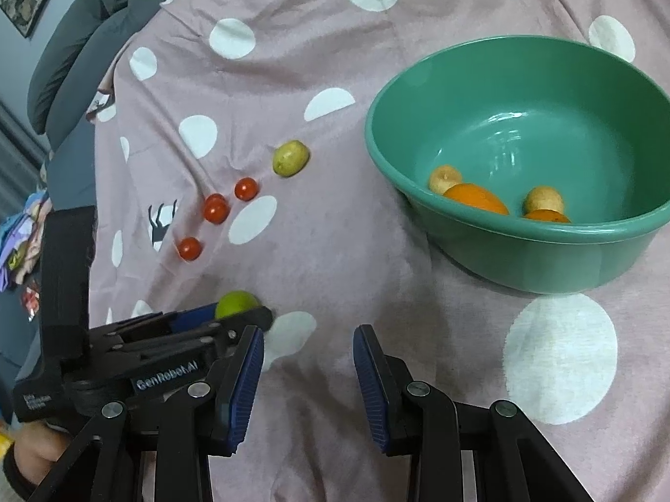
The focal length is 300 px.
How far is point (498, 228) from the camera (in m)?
0.088
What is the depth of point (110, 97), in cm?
47.1
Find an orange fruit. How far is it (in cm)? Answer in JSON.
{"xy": [473, 195], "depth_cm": 14.2}
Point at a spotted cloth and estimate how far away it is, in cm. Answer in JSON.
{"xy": [278, 44], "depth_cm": 32.8}
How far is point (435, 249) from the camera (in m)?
0.167
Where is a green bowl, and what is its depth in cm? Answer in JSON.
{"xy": [521, 114], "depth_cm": 18.7}
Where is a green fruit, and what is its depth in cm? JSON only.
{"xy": [292, 155], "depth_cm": 32.5}
